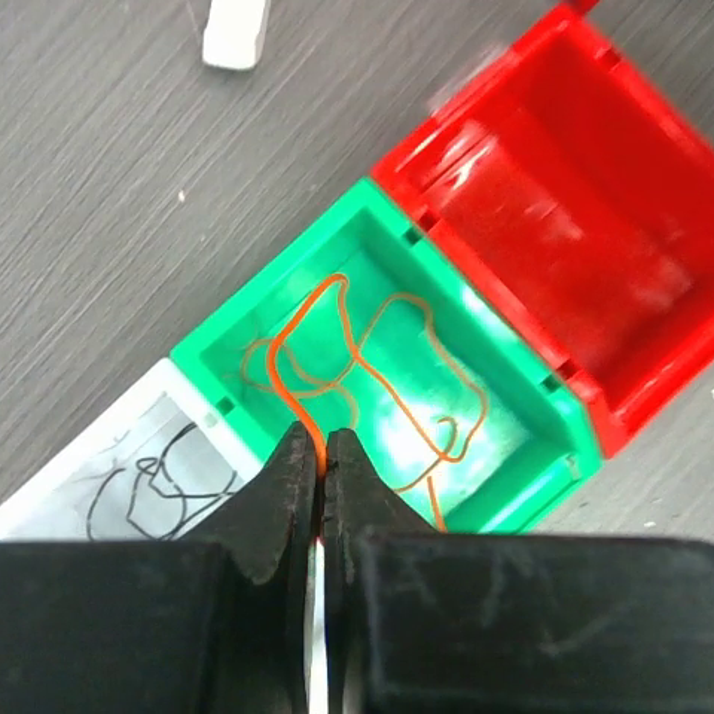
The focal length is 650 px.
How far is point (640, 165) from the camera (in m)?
0.314
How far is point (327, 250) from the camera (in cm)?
30.3
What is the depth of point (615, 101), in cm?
29.6
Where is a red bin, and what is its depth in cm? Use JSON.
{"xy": [594, 216], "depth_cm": 35.7}
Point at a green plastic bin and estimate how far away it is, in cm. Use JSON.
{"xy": [531, 457], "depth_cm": 33.2}
